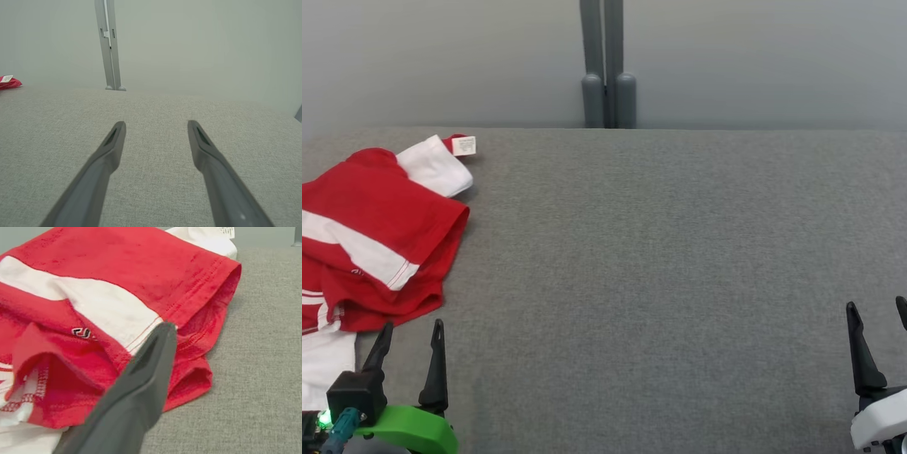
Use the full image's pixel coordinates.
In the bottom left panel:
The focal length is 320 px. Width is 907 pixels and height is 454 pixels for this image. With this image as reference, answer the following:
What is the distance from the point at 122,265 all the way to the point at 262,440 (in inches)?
6.70

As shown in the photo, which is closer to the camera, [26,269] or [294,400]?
[294,400]

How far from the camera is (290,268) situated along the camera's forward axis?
0.345m

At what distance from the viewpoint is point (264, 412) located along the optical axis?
0.206 metres

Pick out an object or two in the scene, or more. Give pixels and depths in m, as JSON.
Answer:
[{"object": "garment", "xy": [73, 314], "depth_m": 0.262}]

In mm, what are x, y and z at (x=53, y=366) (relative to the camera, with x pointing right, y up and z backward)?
(-58, -15, -216)

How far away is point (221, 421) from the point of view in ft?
0.686

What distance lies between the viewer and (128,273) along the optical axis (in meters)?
0.258

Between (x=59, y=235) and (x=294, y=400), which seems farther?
(x=59, y=235)

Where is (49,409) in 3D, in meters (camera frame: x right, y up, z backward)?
(-0.060, -0.041, -0.215)

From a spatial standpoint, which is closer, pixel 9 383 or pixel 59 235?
pixel 9 383

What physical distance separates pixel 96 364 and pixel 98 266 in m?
0.088

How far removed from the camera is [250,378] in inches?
9.00

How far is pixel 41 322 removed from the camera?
10.36 inches

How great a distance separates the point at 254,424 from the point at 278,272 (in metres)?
0.208

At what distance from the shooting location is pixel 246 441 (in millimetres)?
195

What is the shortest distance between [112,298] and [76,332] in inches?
1.40

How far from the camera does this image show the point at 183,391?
0.228 metres
